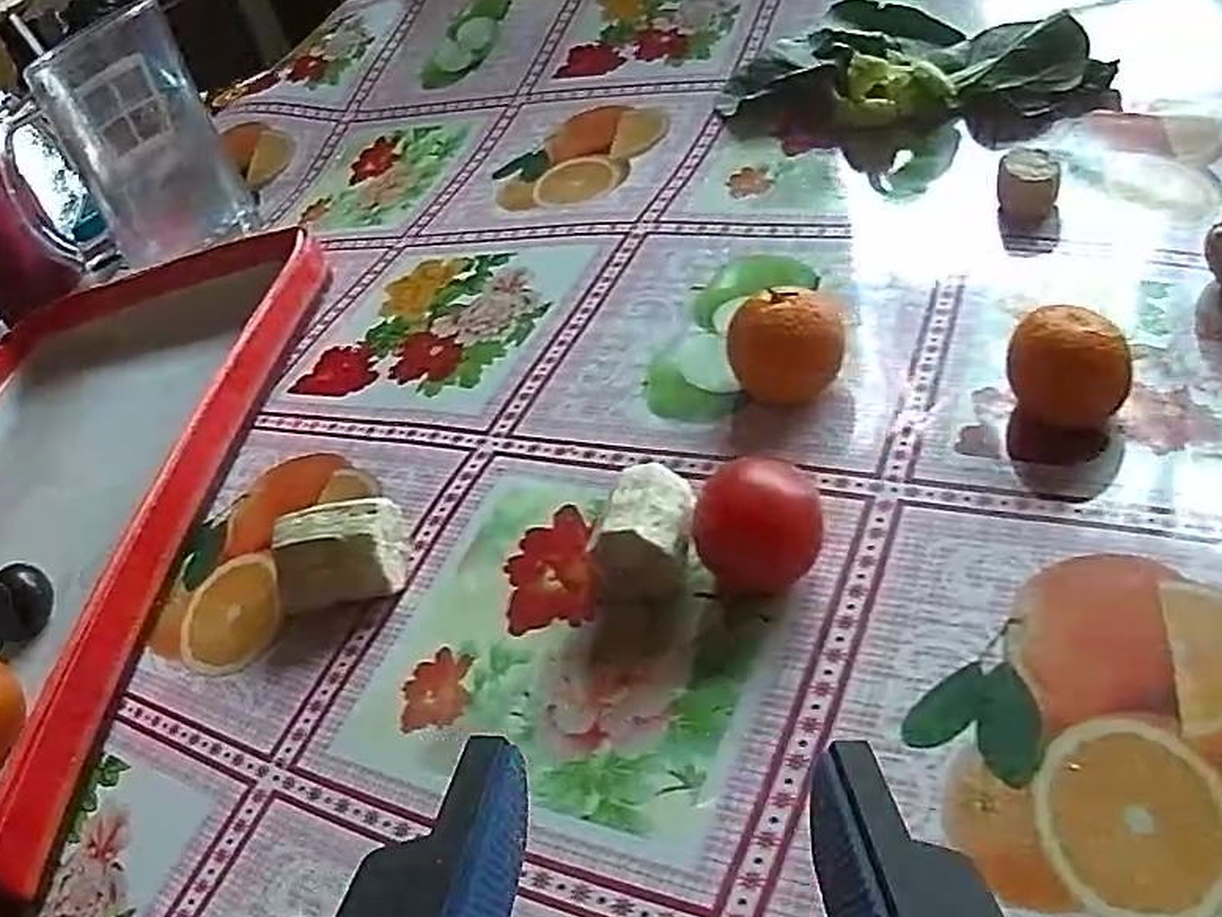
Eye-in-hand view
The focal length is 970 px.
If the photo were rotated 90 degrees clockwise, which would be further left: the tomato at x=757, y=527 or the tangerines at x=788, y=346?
The tomato

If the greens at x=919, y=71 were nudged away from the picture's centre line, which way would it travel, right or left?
Right

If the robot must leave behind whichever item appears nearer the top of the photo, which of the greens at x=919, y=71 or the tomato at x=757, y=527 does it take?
The tomato

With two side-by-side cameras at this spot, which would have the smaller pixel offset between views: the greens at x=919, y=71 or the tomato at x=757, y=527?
The greens

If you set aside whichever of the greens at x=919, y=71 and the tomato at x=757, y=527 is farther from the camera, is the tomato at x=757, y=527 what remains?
Yes

